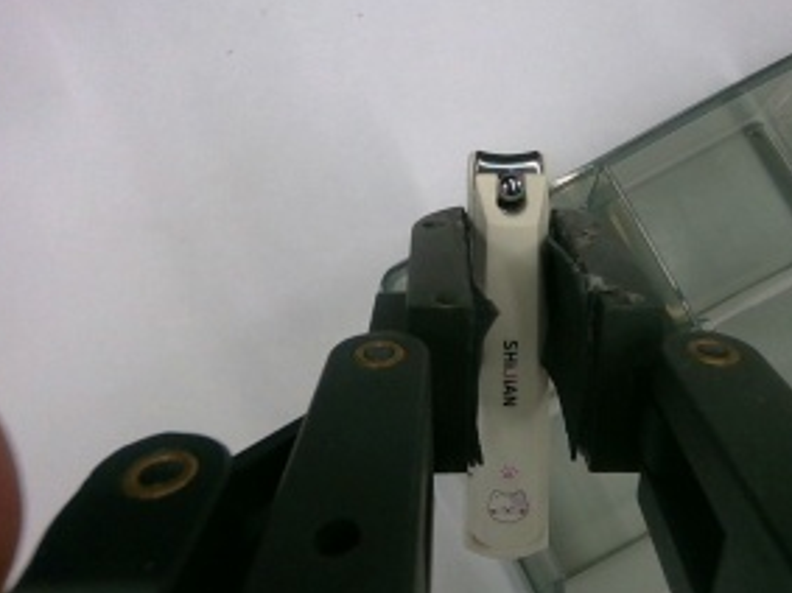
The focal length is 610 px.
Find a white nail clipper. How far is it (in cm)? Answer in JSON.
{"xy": [507, 194], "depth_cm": 9.7}
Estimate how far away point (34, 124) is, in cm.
21.8
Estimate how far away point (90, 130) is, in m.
0.216
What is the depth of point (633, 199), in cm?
19.2
